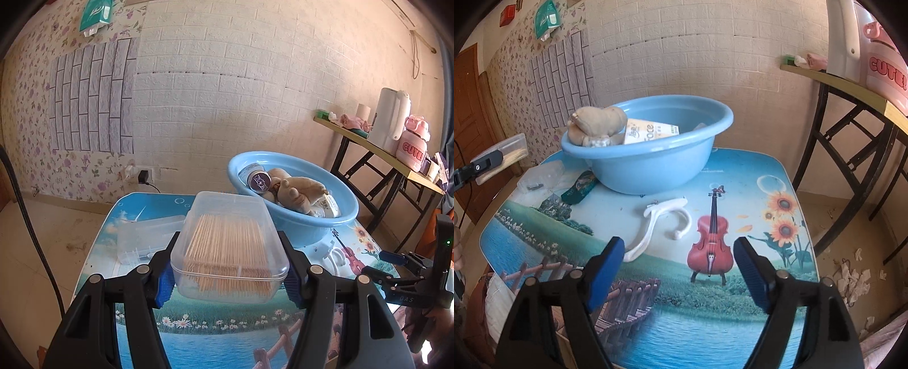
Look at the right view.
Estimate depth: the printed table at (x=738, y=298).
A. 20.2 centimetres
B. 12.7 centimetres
B
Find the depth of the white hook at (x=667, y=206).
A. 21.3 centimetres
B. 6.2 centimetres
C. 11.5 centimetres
A
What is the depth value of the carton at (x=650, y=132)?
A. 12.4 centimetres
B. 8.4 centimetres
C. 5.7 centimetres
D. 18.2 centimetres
D
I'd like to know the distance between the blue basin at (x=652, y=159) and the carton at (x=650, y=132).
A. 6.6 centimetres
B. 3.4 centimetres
B
